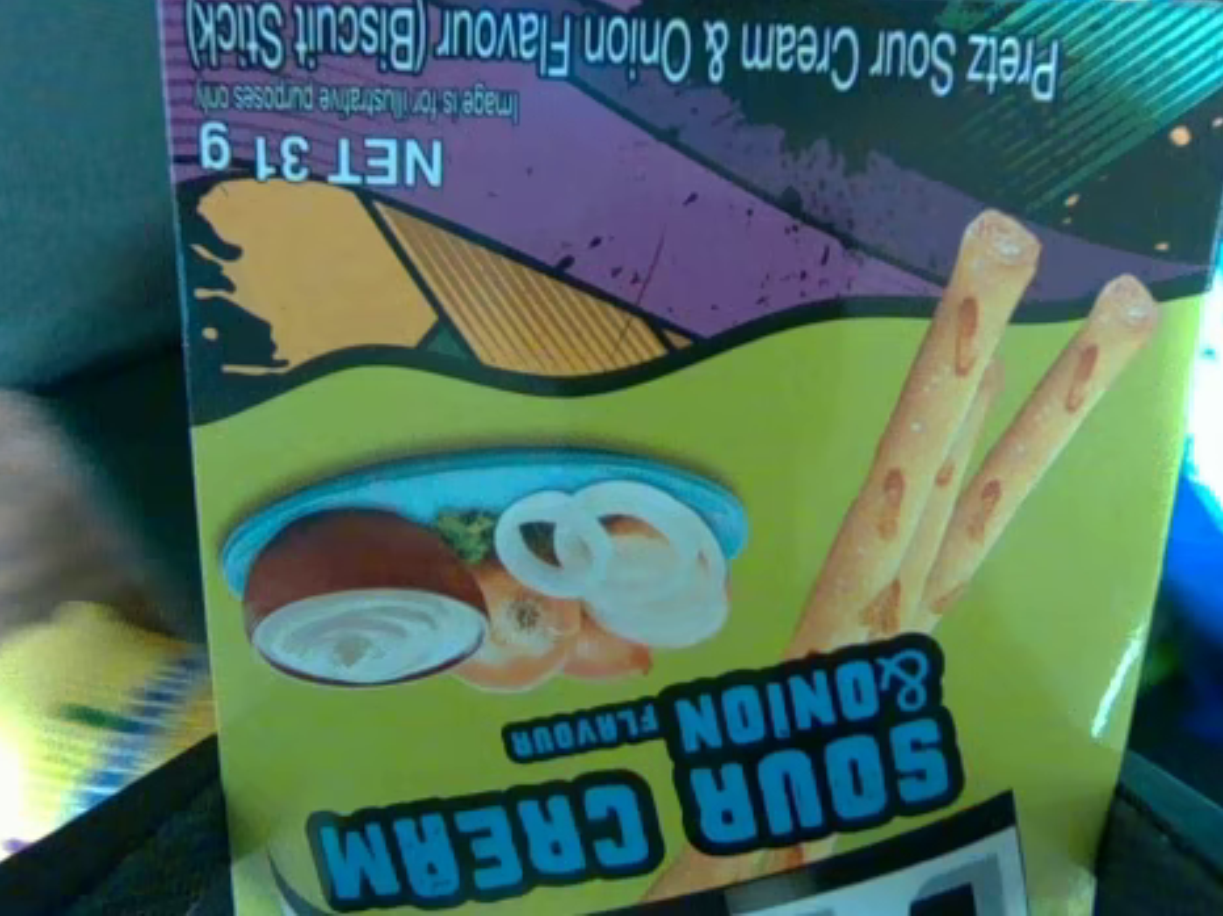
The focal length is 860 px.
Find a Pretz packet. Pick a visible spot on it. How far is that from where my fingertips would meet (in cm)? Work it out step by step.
Where the fingertips would meet: pixel (647, 747), depth ≈ 9.5 cm
Pretz packet: pixel (696, 271), depth ≈ 6.3 cm
Forward = object depth - fingertip depth = 6.3 - 9.5 = -3.2 cm
Right of the fingertips ≈ 0.4 cm
Down from the fingertips ≈ -4.7 cm
Straight-line distance = √(forward² + right² + down²) = √((-3.2)² + 0.4² + (-4.7)²) = 5.7 cm
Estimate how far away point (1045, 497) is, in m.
0.068
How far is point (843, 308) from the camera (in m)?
0.064
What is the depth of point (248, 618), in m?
0.066
